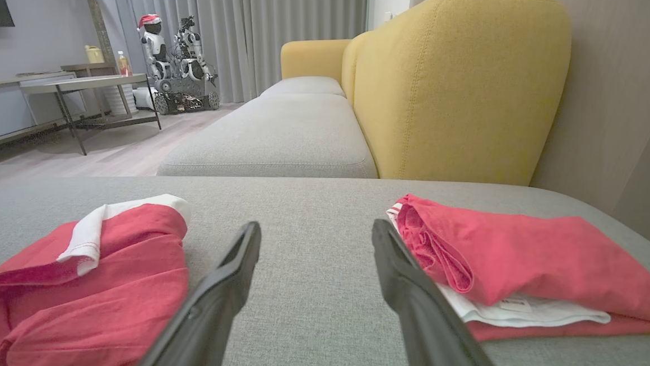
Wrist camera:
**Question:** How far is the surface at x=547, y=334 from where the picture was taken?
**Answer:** 7.6 inches

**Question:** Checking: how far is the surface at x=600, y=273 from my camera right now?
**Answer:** 8.4 inches

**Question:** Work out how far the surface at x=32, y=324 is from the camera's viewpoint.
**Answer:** 5.7 inches

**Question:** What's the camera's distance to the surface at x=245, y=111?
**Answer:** 42.4 inches

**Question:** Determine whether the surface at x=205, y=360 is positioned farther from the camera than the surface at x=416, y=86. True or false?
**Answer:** false

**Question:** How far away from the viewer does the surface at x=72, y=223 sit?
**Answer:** 9.0 inches

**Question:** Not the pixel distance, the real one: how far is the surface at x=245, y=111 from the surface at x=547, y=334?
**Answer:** 42.2 inches

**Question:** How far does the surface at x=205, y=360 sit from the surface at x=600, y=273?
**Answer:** 11.5 inches

